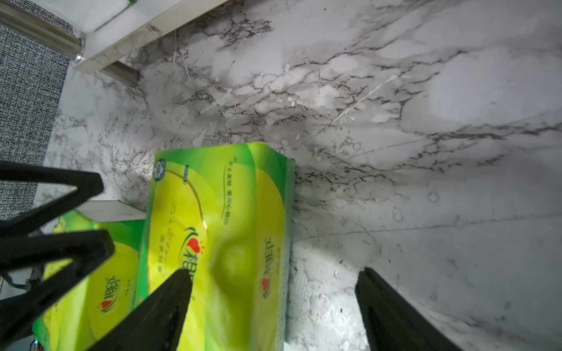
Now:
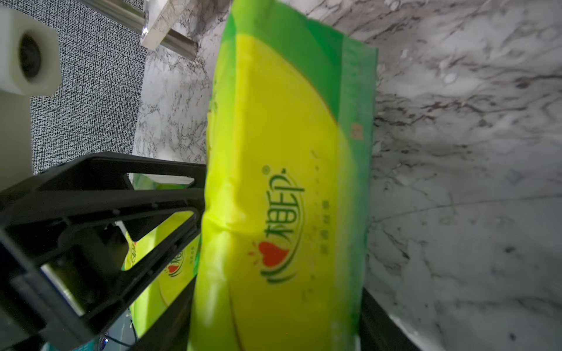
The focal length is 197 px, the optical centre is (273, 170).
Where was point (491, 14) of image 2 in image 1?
[338, 130]
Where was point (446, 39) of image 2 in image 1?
[319, 137]
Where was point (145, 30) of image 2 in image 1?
[79, 56]
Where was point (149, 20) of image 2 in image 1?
[86, 49]
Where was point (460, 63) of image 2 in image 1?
[325, 153]
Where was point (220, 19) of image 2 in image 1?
[165, 59]
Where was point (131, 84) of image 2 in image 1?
[44, 87]
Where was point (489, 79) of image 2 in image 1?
[336, 167]
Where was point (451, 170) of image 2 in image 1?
[320, 217]
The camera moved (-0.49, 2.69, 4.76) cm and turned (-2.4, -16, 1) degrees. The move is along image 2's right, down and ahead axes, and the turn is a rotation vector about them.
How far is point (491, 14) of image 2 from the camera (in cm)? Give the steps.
Match in image 1: (338, 130)
Lens distortion: small, but non-square pixels can throw off triangulation
Estimated depth: about 8.7 cm
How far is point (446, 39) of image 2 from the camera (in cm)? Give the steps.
Match in image 1: (319, 137)
Lens distortion: small, but non-square pixels can throw off triangulation
Estimated depth: about 9.7 cm
